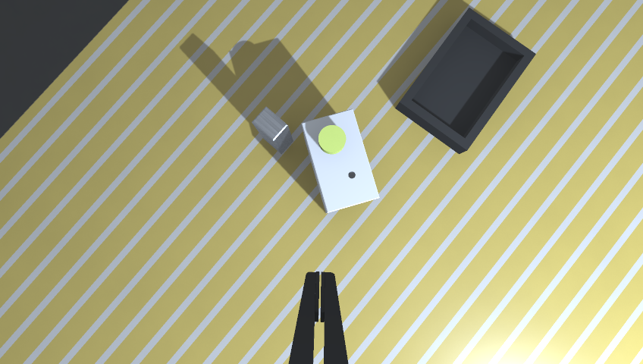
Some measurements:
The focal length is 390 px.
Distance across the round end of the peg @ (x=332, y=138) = 1.7 centimeters
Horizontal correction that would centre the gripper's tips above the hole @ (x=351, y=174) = 5.5 centimeters
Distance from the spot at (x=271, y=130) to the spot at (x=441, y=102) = 13.9 centimeters
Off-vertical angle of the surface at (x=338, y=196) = 90 degrees
